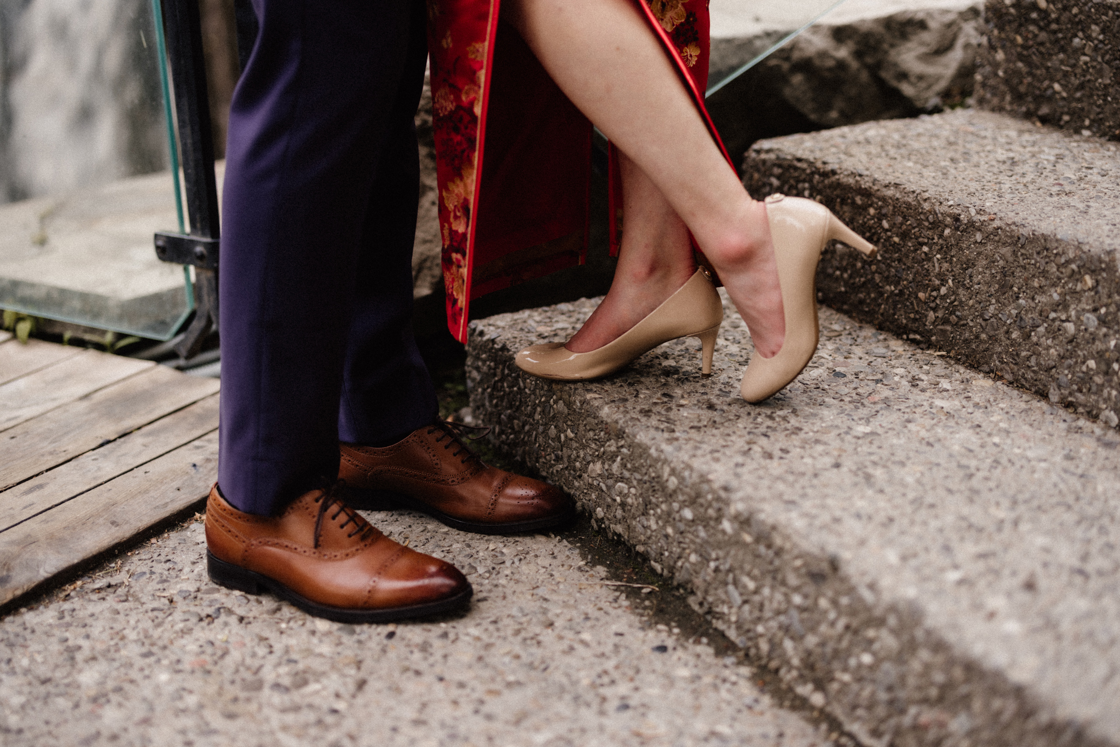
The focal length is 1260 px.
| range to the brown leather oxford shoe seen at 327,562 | 1.254 meters |
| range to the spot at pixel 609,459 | 1.372 meters |
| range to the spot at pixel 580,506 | 1.453 meters |
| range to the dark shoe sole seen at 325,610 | 1.254 meters |
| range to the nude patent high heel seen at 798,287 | 1.251 meters |
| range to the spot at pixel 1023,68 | 1.716 meters |
